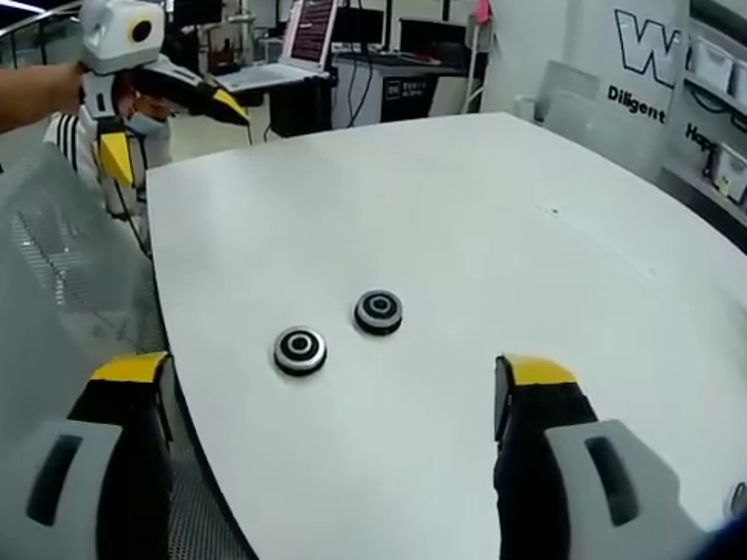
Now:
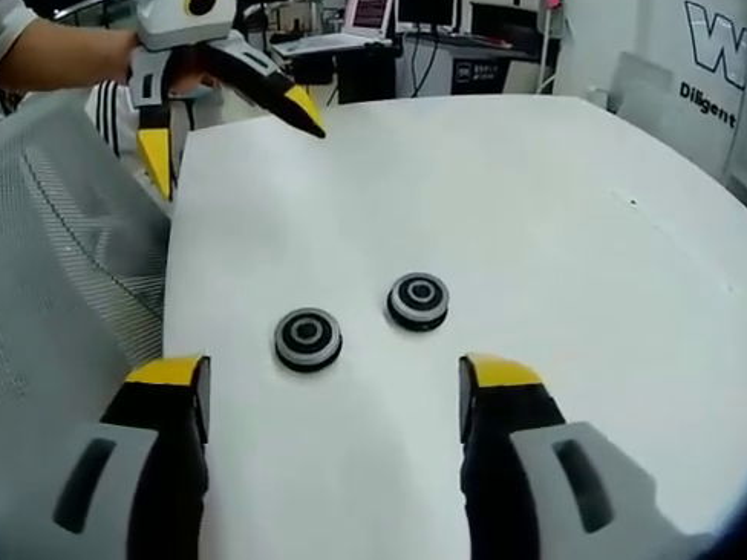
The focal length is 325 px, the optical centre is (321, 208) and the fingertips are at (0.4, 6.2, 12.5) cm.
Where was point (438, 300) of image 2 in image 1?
[394, 310]
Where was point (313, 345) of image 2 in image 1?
[305, 354]
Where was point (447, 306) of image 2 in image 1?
[401, 314]
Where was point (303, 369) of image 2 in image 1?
[298, 374]
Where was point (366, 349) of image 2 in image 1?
[344, 354]
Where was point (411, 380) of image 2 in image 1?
[381, 379]
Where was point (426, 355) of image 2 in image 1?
[390, 356]
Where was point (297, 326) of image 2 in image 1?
[292, 340]
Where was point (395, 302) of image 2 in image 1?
[361, 314]
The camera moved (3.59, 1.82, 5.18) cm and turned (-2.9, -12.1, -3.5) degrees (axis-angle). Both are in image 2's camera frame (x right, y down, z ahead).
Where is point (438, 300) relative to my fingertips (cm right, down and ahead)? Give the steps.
In image 1: (394, 310)
Lens distortion: too large to triangulate
Estimated depth: about 21.0 cm
Right of the camera: about 8.1 cm
Down from the camera: about 6.4 cm
From the fingertips = (right, down, depth) - fingertips = (8.1, 6.4, 21.0) - (0.4, 6.2, 12.5) = (7.7, 0.2, 8.5) cm
Between the fingers? no
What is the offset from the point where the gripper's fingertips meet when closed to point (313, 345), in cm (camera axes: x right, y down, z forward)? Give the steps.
In image 1: (305, 354)
Lens distortion: small
With the camera's turn undone = (305, 354) rotated by (2.9, 12.1, 3.5) degrees = (365, 337)
Disparity in x = 365 - 313 = 52 px
Pixels from centre = 365 - 321 = 44 px
Depth = (focal length * move right - pixels from centre * move ahead) / disparity = (325 * 3.59 - 44 * 5.18) / 52 = (1166.75 - 227.92) / 52 = 938.83 / 52 = 18.1 cm
Right of the camera: about -0.5 cm
Down from the camera: about 8.1 cm
From the fingertips = (right, down, depth) - fingertips = (-0.5, 8.1, 18.1) - (0.4, 6.2, 12.5) = (-0.9, 1.9, 5.6) cm
Between the fingers? no
